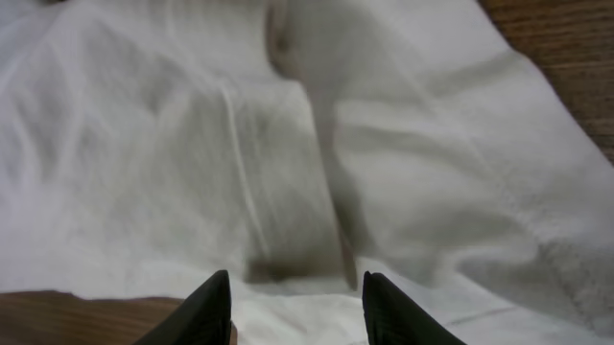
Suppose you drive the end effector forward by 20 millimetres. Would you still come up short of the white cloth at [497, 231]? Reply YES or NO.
NO
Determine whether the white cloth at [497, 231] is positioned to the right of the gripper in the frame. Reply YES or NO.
YES
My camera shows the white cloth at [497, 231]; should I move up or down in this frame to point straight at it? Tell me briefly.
Should be up.
